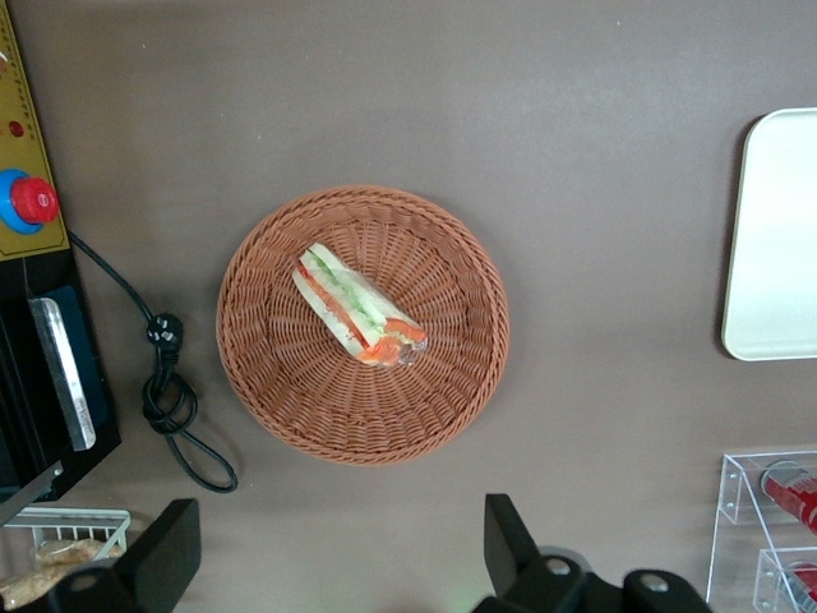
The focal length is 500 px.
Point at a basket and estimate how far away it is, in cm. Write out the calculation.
Position in the image: (269, 383)
Endpoints: (216, 325), (508, 325)
Size in the image = 508 − 216 = 292 px
Physical size ≈ 29.3 cm
Distance = focal length × physical size / size in the image = 500 × 29.3 / 292 = 50.2 cm
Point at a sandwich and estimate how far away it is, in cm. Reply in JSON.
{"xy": [359, 308], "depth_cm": 43.8}
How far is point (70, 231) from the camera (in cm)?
52.5
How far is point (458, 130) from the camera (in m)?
0.503
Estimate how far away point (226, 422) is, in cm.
58.1
